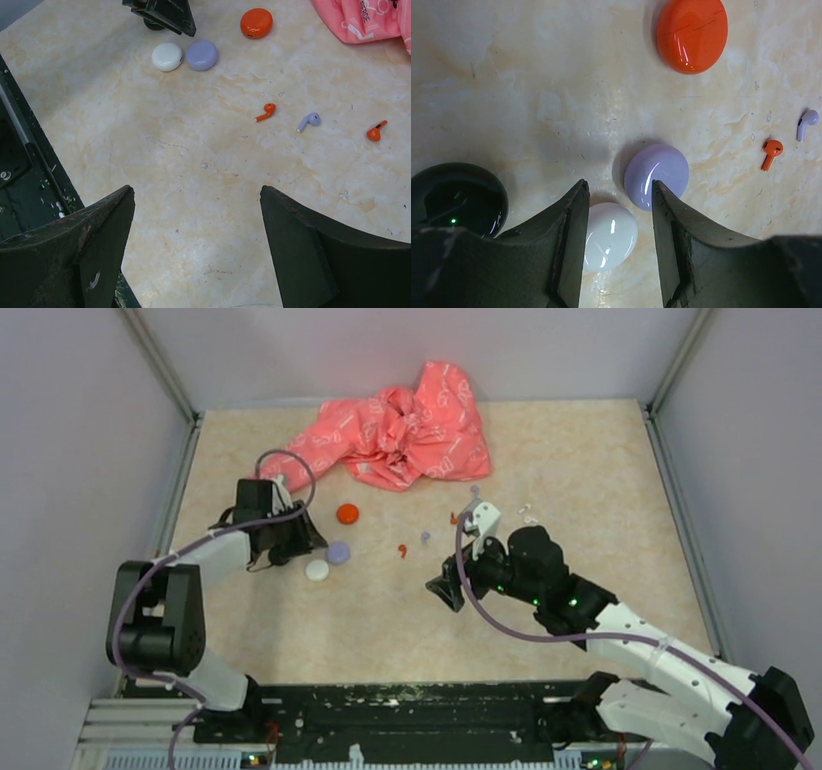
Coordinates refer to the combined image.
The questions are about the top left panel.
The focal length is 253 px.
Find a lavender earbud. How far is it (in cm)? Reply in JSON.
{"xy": [310, 120], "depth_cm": 32.1}
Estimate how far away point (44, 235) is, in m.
0.075
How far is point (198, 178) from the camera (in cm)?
33.1
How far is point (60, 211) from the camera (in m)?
0.352
